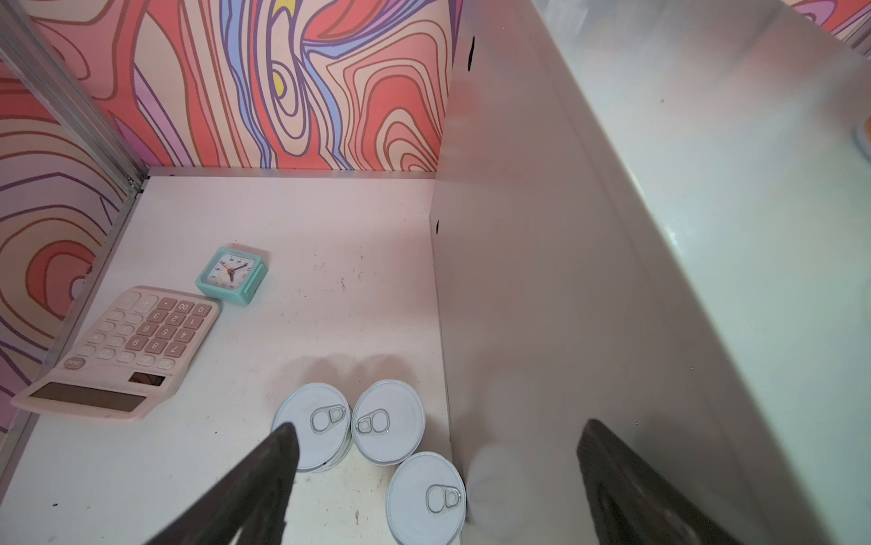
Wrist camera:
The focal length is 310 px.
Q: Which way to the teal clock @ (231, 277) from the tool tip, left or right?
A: Left
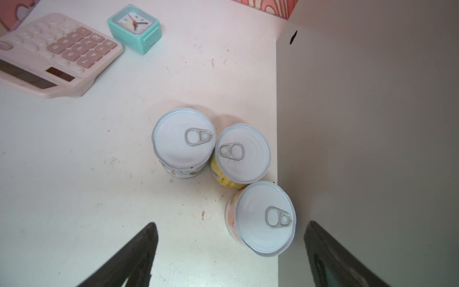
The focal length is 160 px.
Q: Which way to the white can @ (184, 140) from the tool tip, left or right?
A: Left
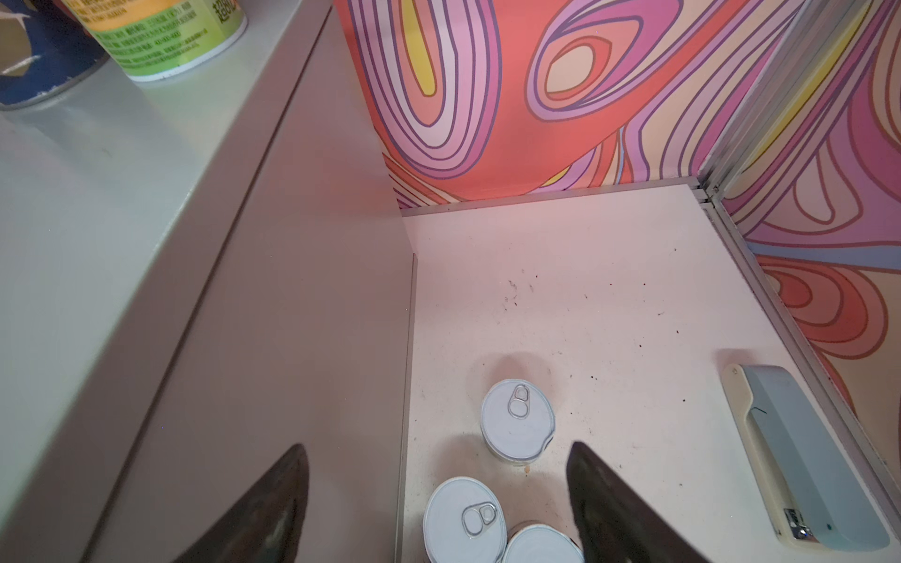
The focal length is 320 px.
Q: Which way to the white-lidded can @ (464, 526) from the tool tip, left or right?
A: Right
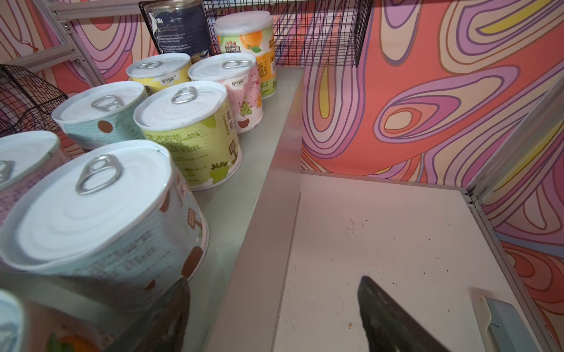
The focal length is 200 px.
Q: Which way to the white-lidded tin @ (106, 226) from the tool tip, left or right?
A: Left
